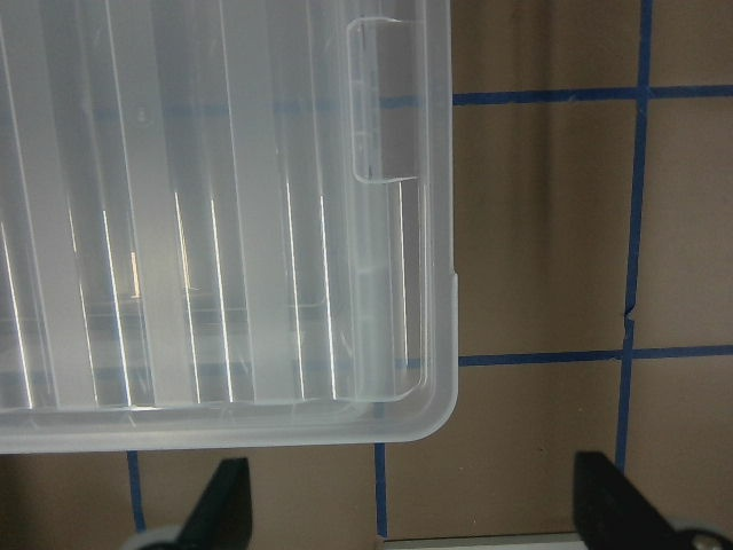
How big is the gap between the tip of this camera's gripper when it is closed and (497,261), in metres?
0.357

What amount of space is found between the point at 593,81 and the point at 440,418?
1.078ft

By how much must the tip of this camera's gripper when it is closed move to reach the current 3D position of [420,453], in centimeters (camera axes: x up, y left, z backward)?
(-12.2, -3.7, -37.2)

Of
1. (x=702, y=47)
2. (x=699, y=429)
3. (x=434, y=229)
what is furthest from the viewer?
(x=699, y=429)

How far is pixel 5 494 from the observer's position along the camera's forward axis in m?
0.536

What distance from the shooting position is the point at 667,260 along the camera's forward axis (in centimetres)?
49.5

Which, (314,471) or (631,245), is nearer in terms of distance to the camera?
(631,245)

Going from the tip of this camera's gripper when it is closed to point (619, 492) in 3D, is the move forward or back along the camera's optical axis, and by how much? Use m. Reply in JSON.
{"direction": "back", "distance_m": 0.038}

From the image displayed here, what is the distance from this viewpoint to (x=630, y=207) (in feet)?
1.593

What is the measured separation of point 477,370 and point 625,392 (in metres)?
0.150

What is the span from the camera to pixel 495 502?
0.543m

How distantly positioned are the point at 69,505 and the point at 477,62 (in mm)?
588

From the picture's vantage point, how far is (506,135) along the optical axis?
18.57 inches

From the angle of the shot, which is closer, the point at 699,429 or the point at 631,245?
the point at 631,245

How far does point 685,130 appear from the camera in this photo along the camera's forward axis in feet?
1.551

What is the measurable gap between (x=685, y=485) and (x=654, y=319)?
0.606 ft

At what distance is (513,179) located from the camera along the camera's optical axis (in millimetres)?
479

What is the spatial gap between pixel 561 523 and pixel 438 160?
0.437 m

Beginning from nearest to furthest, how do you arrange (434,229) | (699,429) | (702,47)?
1. (434,229)
2. (702,47)
3. (699,429)

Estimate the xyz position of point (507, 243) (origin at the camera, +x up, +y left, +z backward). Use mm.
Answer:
(26, -125, -490)

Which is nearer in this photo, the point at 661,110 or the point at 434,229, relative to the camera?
the point at 434,229

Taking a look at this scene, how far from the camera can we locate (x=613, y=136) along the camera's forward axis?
473 millimetres

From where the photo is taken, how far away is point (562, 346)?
1.676 feet

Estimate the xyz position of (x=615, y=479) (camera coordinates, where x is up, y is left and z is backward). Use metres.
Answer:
(-0.050, -0.058, -0.127)

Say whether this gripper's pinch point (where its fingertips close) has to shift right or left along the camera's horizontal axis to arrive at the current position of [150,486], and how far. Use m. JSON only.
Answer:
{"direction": "left", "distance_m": 0.237}

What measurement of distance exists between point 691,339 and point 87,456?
0.607m

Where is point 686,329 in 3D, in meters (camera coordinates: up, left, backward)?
(-0.056, -0.302, -0.508)
